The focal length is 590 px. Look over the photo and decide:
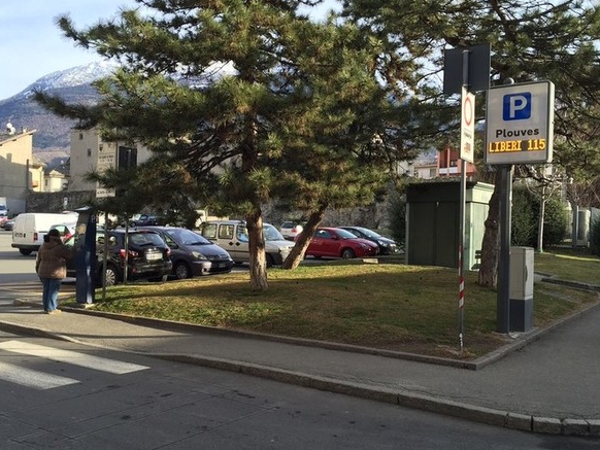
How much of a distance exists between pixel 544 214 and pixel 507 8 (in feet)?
76.5

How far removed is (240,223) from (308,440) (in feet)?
58.6

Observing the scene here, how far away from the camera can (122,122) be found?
34.2 feet

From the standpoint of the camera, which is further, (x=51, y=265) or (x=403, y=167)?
(x=403, y=167)

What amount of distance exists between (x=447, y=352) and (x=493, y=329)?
1.97 meters

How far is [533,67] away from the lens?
11.8 meters

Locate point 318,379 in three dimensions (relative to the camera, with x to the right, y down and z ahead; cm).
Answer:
(22, 186, 713)

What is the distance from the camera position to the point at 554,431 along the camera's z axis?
18.6 ft

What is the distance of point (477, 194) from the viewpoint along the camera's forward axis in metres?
20.9

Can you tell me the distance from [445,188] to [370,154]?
6.81 m

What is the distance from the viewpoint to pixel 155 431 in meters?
5.29

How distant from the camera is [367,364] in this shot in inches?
312

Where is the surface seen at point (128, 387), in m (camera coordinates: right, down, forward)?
(-2.00, 1.90, 6.83)

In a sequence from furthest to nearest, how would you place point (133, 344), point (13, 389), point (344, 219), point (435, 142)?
point (344, 219)
point (435, 142)
point (133, 344)
point (13, 389)

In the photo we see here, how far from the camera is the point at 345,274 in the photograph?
16129mm

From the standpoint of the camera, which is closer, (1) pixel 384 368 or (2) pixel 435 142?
(1) pixel 384 368

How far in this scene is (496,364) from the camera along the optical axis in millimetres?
8061

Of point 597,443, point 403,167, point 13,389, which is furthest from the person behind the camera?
point 403,167

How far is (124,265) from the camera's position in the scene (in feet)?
52.7

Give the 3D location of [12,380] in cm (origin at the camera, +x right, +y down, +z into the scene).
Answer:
(-343, 186, 698)

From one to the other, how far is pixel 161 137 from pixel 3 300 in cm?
653

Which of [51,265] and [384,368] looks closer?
[384,368]

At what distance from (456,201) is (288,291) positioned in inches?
382
